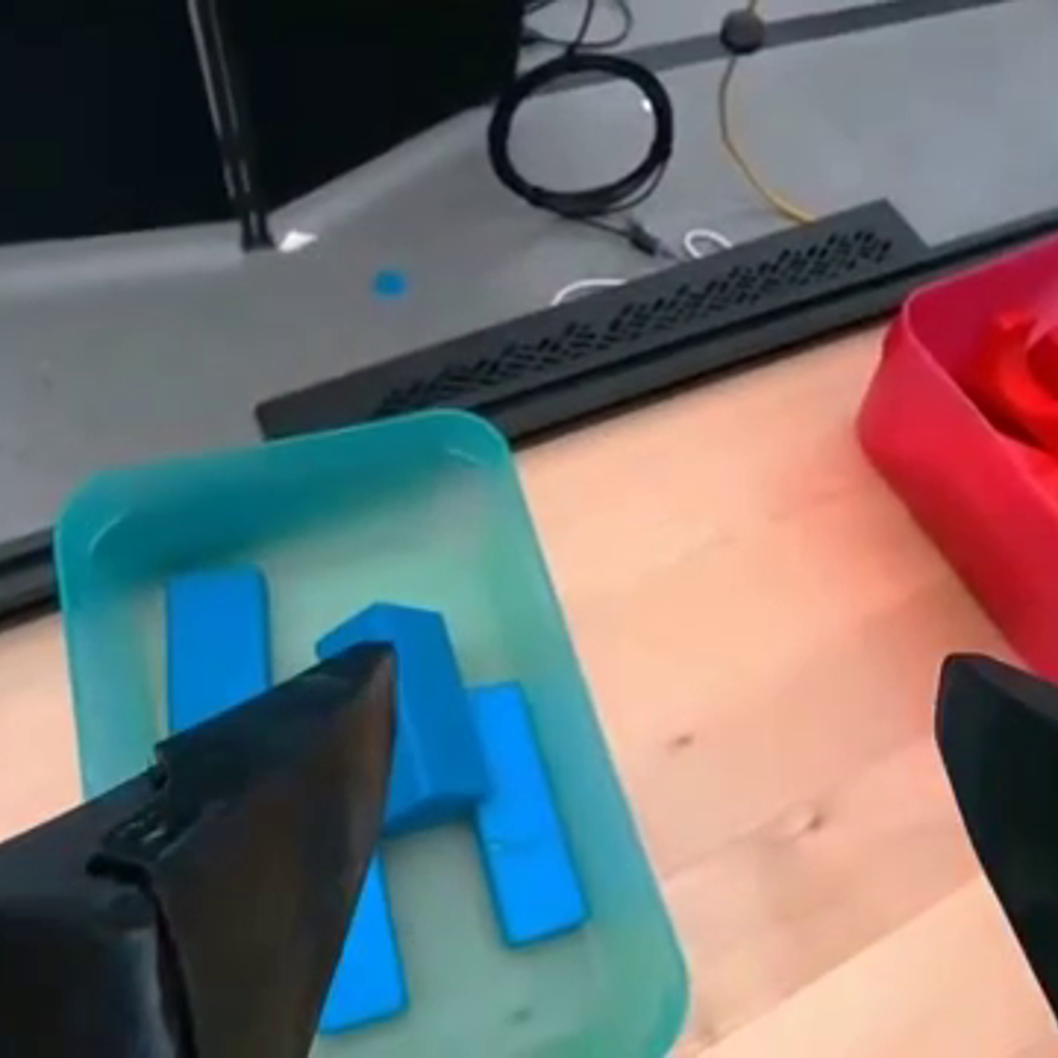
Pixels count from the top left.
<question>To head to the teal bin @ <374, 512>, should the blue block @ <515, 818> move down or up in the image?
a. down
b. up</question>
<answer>b</answer>
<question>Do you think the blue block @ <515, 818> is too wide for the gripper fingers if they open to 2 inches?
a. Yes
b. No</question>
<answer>b</answer>
